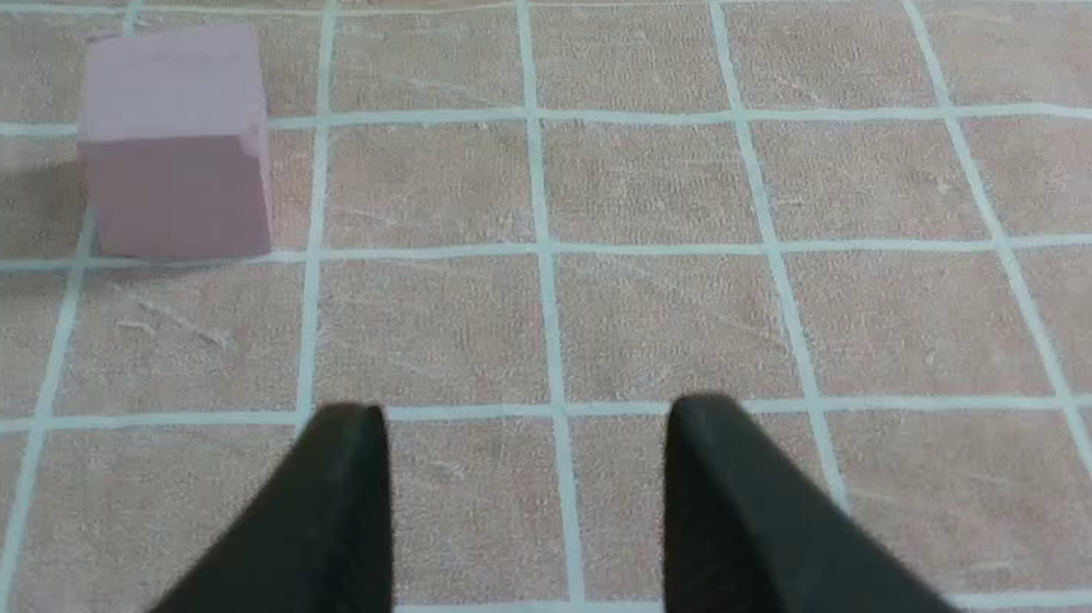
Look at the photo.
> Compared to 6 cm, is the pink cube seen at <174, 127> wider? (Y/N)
N
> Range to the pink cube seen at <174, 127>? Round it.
Approx. 26 cm
